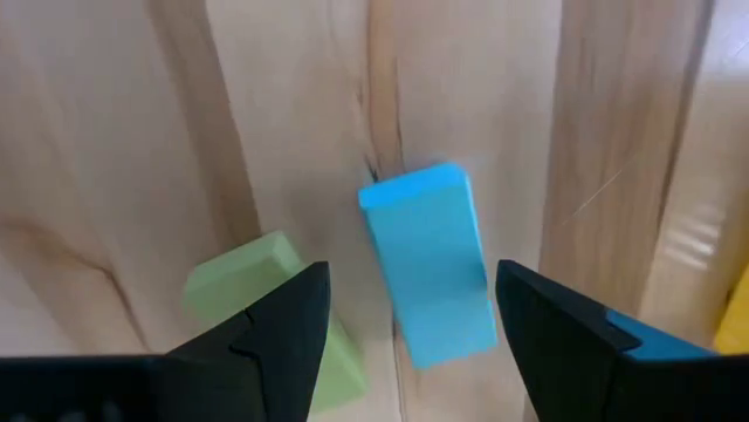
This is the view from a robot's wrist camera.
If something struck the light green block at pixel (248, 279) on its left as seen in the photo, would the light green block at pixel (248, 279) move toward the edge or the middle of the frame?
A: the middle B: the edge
A: the middle
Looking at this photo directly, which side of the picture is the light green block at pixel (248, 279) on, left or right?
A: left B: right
A: left
